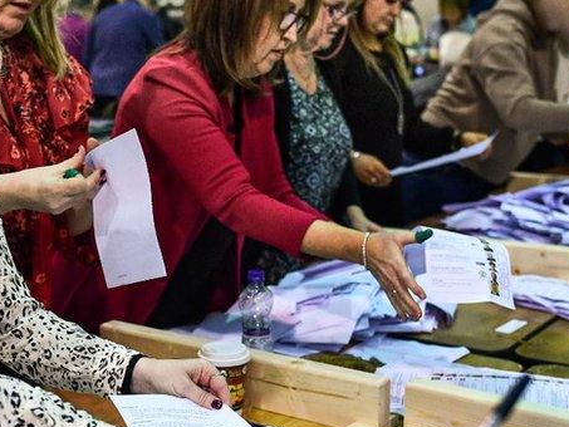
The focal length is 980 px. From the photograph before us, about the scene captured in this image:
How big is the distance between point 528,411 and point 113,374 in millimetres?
671

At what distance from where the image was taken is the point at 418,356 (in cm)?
209

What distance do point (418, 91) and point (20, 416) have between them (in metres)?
3.84

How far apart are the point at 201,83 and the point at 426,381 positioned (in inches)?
36.2

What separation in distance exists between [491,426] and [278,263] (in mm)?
1984

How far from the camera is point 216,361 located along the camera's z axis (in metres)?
1.72

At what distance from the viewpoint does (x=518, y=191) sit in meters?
3.67

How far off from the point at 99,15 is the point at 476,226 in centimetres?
411

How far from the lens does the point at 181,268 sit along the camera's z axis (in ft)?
7.60

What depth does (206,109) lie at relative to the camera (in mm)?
2242

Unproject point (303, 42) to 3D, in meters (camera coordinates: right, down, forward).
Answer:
(0.05, -0.48, 2.79)

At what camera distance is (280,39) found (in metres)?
2.30

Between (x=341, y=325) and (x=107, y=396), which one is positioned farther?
(x=341, y=325)

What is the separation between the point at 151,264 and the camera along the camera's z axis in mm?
1979

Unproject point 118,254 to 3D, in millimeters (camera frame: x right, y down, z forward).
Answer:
(-341, 84, 2000)

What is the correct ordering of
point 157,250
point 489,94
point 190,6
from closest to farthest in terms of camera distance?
point 157,250
point 190,6
point 489,94

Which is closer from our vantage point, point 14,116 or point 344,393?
point 344,393

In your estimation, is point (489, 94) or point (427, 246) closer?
point (427, 246)

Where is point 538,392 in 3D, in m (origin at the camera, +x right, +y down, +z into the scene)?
(0.46, 0.33, 1.84)

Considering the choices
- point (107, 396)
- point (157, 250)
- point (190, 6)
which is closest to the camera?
point (107, 396)

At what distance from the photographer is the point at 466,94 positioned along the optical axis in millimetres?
3804

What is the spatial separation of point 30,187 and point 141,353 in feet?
1.27

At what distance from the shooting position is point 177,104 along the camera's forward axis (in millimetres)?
2196
